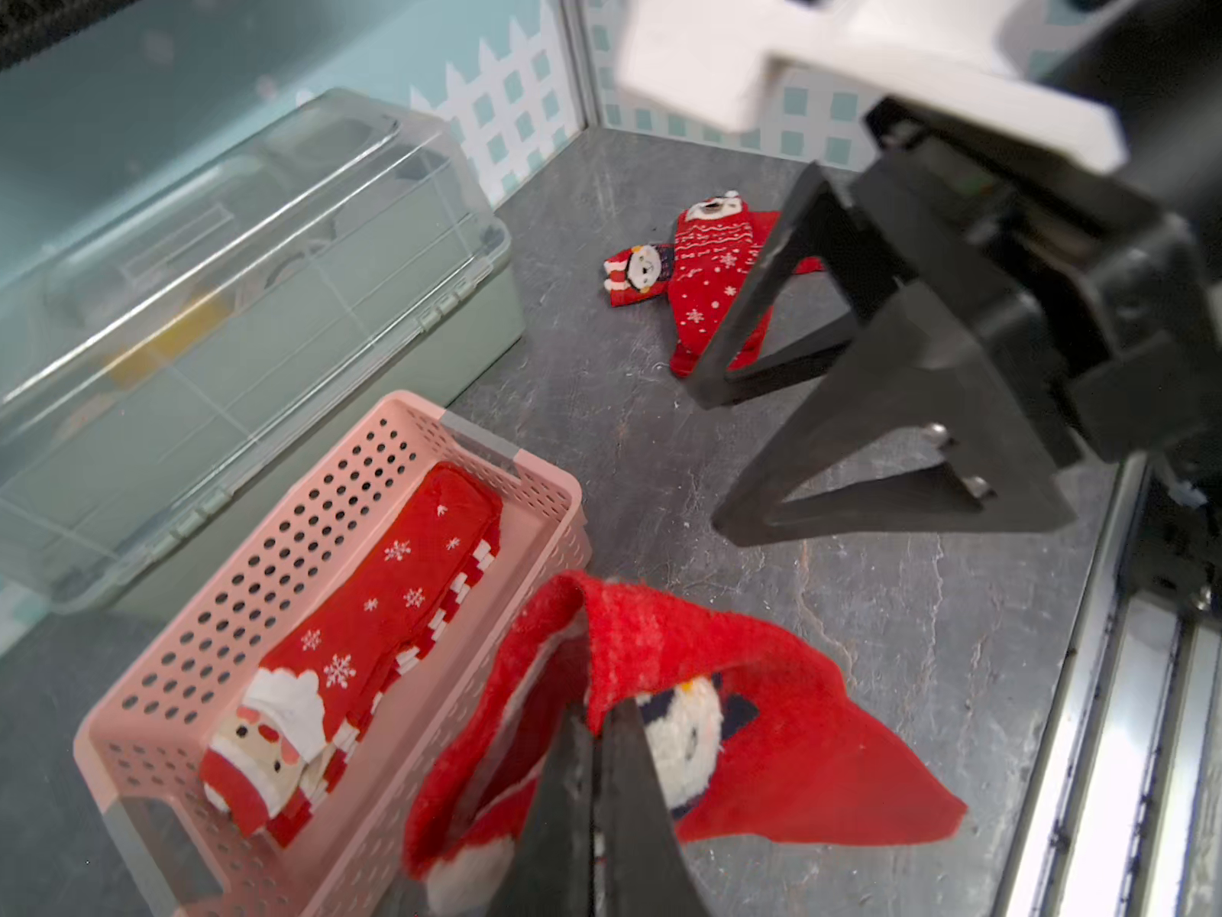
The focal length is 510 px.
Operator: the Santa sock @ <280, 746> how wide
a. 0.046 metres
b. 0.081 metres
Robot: b
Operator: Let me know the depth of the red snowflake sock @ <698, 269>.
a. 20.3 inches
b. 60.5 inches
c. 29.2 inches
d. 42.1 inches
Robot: a
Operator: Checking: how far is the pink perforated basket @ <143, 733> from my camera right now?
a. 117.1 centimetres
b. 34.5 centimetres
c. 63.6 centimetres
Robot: b
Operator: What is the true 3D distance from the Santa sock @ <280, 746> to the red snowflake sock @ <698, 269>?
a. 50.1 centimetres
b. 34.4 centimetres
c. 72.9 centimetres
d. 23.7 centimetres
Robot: a
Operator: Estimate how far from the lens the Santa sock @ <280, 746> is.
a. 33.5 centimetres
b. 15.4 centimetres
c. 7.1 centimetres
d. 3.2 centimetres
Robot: a
